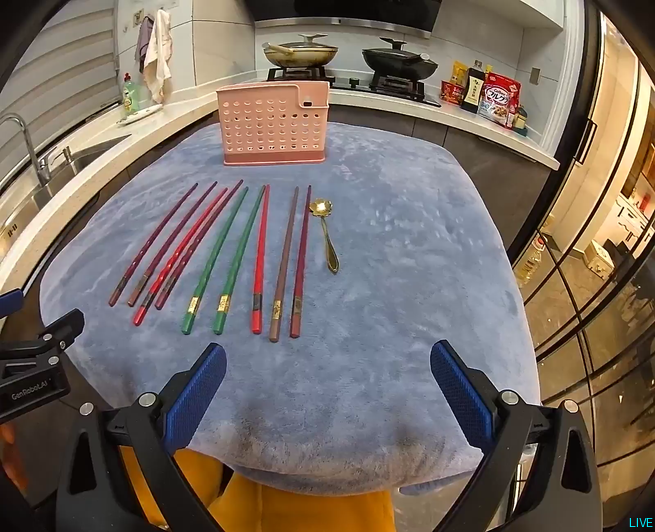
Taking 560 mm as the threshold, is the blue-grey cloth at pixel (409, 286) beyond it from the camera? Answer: No.
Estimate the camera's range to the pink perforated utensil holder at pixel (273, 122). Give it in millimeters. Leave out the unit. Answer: 353
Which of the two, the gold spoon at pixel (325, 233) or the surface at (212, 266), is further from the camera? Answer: gold spoon at pixel (325, 233)
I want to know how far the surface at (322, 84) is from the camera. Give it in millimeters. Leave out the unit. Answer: 351
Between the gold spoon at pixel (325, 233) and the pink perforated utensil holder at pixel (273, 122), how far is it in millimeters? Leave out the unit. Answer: 223
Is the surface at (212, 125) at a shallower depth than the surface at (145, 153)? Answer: No.
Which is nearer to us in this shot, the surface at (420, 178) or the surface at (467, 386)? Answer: surface at (467, 386)
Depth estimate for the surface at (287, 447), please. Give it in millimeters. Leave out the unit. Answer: 155
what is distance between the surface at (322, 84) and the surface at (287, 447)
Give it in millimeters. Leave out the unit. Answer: 501
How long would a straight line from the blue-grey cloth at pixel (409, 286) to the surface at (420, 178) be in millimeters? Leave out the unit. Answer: 259
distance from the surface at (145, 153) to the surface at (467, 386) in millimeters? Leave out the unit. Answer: 715
